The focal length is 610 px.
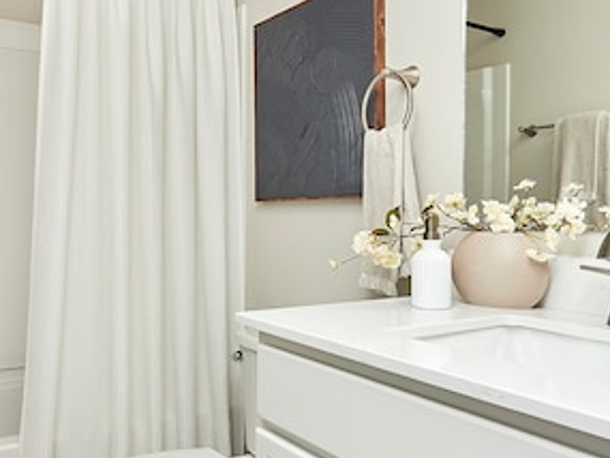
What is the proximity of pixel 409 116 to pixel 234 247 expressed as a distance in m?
0.87

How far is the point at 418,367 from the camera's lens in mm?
800

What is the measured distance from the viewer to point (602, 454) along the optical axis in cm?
63

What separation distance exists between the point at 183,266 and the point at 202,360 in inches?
13.3

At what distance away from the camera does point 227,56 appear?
7.11ft

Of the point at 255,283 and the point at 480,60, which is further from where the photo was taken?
the point at 255,283

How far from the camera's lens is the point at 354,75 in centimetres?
173

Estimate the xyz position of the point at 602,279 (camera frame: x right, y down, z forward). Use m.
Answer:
(0.57, 0.10, 1.20)

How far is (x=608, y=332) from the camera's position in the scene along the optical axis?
104cm

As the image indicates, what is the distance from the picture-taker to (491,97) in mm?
1408

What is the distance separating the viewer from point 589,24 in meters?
1.24

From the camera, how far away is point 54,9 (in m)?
1.84

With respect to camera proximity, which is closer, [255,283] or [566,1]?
[566,1]

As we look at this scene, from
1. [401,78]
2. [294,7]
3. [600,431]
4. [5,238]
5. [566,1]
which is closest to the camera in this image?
[600,431]

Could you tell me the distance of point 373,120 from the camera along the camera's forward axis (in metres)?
1.66

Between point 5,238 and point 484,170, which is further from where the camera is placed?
point 5,238

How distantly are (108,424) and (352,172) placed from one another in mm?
1116

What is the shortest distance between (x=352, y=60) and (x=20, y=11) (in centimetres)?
164

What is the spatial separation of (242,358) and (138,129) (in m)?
0.84

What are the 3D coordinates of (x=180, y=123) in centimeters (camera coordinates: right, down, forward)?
(-43, -36, 207)

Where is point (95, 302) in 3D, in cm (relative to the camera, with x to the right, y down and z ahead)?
(-67, 24, 190)

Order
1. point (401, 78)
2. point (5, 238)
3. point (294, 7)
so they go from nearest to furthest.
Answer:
1. point (401, 78)
2. point (294, 7)
3. point (5, 238)

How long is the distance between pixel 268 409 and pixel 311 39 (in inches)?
47.5
